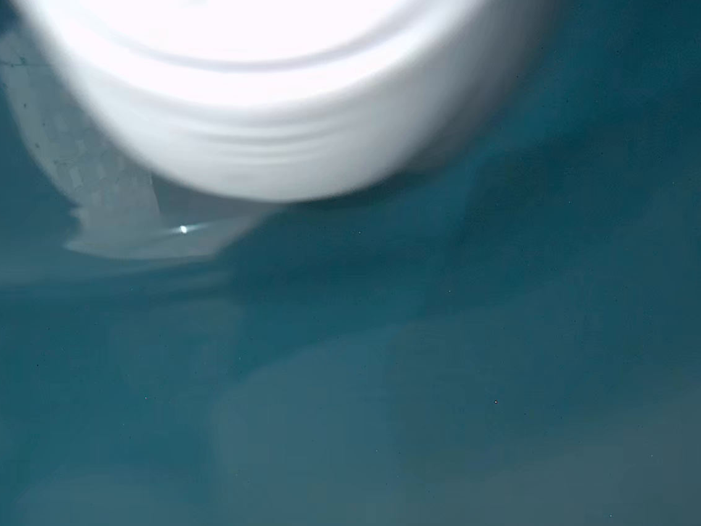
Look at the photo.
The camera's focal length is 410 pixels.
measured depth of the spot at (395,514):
52mm
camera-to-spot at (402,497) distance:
53mm
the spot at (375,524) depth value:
52mm
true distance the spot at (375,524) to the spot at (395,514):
3mm
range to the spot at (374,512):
53mm
